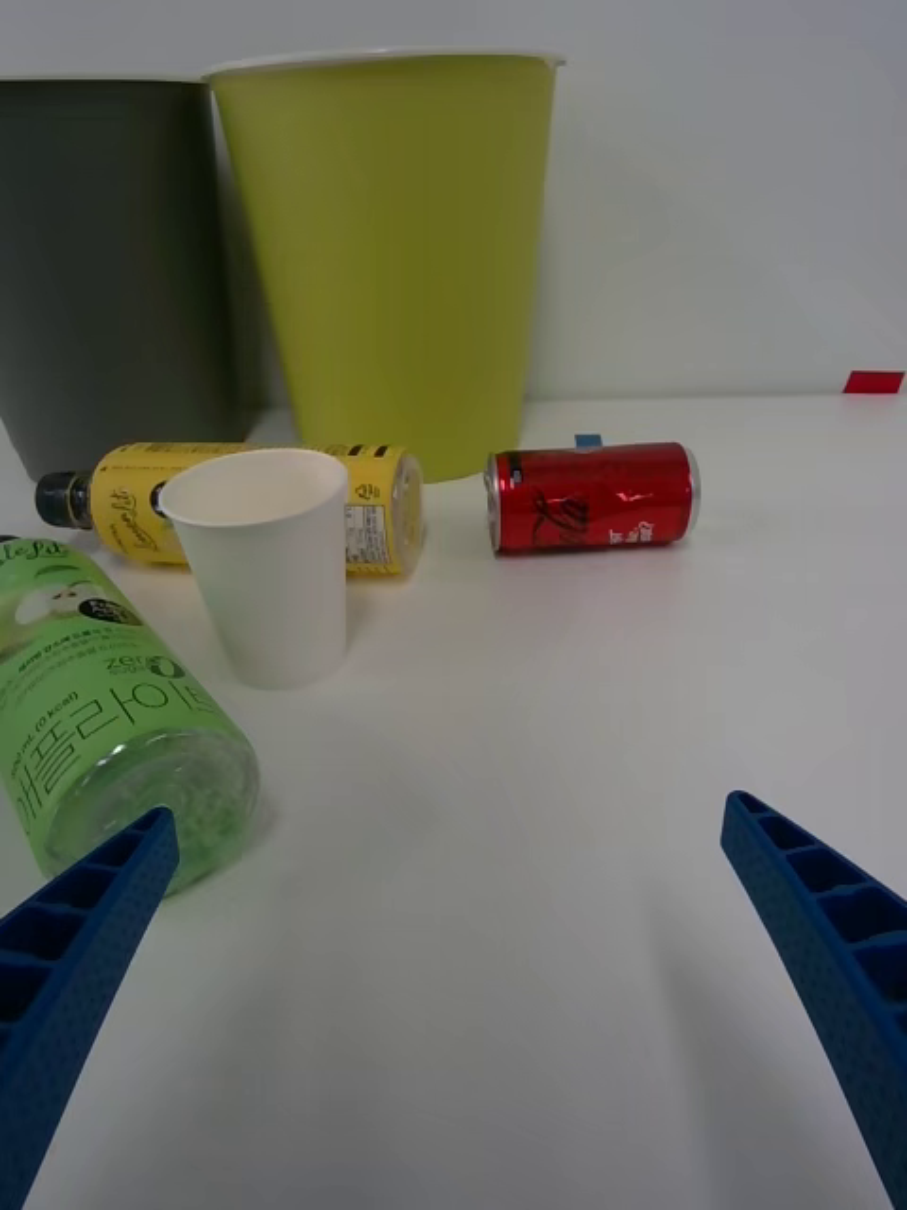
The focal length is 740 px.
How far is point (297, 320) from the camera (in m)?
0.445
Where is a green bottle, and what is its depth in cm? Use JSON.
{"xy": [93, 721], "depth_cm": 20.0}
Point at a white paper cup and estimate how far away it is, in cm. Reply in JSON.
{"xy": [269, 553], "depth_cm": 26.5}
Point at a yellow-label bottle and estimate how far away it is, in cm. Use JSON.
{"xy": [386, 494], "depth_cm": 34.6}
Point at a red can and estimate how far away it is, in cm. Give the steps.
Position in the image: (613, 494)
Endpoints: (489, 503), (698, 491)
Apparent span = sqrt((698 - 489)^2 + (503 - 491)^2) = 209 px
True span ≈ 10.6 cm
Depth = focal length * true span / apparent span = 740 * 10.6 / 209 = 37.5 cm
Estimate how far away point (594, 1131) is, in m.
0.168
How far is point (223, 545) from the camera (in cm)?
26.1
